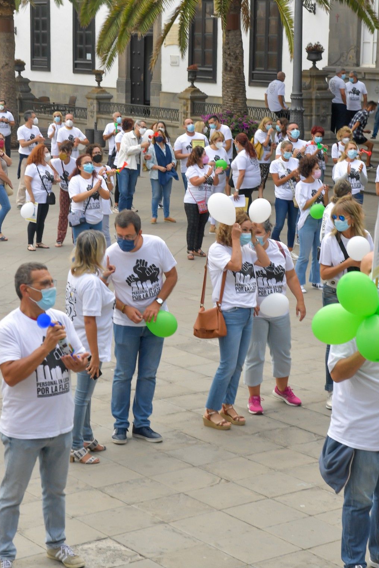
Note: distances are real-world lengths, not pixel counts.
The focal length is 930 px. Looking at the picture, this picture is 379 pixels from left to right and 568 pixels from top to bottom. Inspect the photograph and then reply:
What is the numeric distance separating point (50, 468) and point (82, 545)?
26.5 inches

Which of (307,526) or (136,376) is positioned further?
(136,376)

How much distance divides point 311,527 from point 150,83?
94.2 ft

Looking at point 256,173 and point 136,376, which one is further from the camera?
point 256,173

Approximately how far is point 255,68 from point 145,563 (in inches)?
960

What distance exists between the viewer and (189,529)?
5.67 m

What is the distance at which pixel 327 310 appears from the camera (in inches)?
188

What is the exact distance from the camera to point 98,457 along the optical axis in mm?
6815

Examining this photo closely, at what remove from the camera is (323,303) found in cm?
794

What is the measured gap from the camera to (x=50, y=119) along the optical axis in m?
31.4

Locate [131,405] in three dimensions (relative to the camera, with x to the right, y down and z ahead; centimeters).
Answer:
(-50, 105, 806)

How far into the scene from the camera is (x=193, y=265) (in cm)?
1354

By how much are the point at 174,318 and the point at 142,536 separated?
6.11 ft

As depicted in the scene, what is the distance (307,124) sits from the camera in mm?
22351

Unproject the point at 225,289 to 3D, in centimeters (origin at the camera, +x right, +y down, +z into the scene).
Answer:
(27, 5, 720)

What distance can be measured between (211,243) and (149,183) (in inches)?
276

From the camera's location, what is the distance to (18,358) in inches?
189

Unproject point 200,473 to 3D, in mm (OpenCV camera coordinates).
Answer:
(77, 1329, 6555)

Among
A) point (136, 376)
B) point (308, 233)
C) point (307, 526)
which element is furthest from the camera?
point (308, 233)

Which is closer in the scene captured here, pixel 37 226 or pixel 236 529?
pixel 236 529

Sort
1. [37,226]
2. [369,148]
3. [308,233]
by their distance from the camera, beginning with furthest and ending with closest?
1. [369,148]
2. [37,226]
3. [308,233]

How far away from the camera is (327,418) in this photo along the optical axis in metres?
7.72

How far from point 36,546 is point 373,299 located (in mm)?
2452
